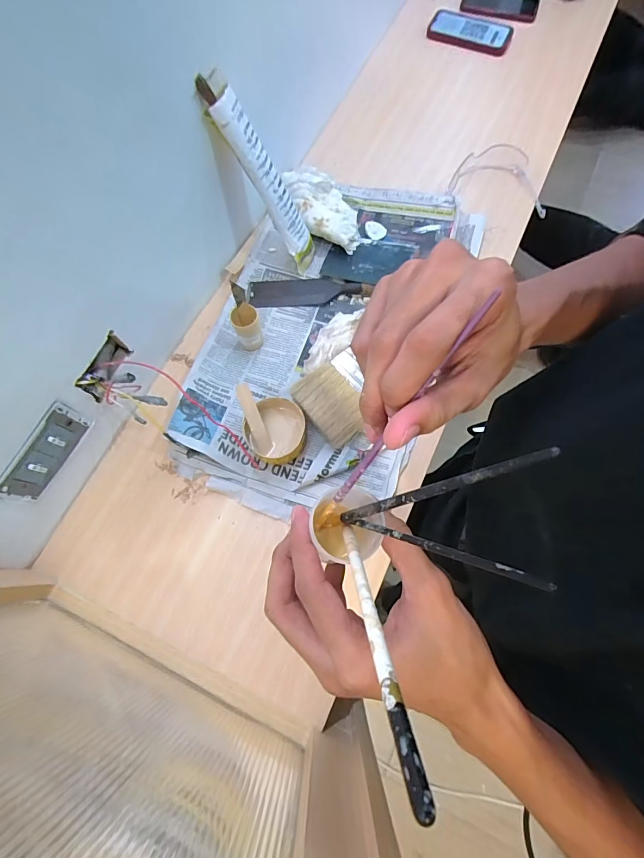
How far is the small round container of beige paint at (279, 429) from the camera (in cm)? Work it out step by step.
Endpoints: (275, 397), (274, 465)
Real size ~ 9.5 cm
Size in pixels = sqrt((275 - 274)**2 + (465 - 397)**2) = 68 px
Focal length ~ 400 px
Distance = focal length * real size / size in pixels = 400 * 9.5 / 68 = 55.9 cm
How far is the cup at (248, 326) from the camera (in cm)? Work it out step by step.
Endpoints: (238, 306), (257, 349)
Real size ~ 7.0 cm
Size in pixels = sqrt((257 - 238)**2 + (349 - 306)**2) = 47 px
Distance = focal length * real size / size in pixels = 400 * 7.0 / 47 = 59.6 cm
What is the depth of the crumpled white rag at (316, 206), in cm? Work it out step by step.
Endpoints: (287, 171), (350, 255)
Real size ~ 17.4 cm
Size in pixels = sqrt((350 - 287)**2 + (255 - 171)**2) = 105 px
Distance = focal length * real size / size in pixels = 400 * 17.4 / 105 = 66.3 cm
